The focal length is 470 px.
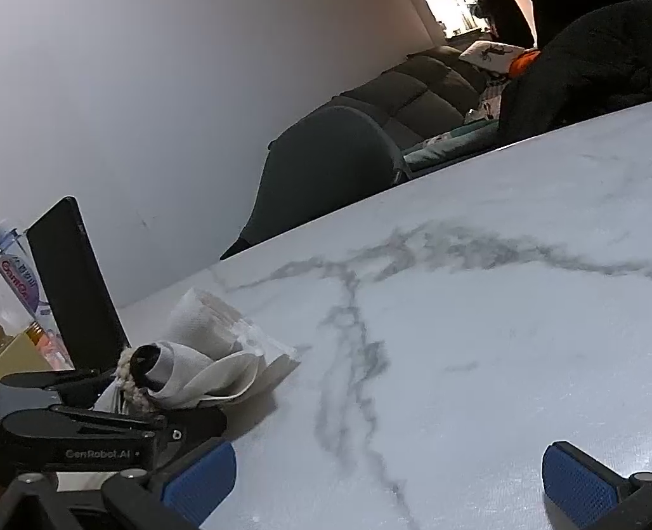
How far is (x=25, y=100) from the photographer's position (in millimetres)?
848

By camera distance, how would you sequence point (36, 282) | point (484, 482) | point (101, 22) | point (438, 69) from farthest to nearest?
point (438, 69) > point (101, 22) > point (36, 282) > point (484, 482)

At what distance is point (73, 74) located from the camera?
96.5cm

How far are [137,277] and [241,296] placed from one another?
625mm

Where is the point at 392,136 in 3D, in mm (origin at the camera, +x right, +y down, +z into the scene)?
(242, -492, 1740)

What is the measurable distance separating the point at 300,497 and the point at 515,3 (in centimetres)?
443.2

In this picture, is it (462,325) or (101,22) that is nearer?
(462,325)

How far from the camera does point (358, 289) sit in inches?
14.19

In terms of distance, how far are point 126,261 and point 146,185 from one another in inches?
8.08

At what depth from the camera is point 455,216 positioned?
1.267 ft

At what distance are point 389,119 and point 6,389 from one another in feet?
5.855

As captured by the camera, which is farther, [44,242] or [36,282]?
[36,282]

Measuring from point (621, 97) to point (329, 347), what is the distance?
0.737m

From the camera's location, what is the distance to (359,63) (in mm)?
2295

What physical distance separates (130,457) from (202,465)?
0.449 feet

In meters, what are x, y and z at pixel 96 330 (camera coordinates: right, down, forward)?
(-0.214, 0.053, 0.398)

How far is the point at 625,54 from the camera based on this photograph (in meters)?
0.678

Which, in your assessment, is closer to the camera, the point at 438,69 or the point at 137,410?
the point at 137,410

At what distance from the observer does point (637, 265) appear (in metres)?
0.210

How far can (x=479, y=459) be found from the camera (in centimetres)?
16.5

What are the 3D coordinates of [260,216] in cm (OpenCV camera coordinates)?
(-18.1, -13.4, 129.1)

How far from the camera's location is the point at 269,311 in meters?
0.419

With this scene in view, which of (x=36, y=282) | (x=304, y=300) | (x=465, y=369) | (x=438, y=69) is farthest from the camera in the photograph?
(x=438, y=69)
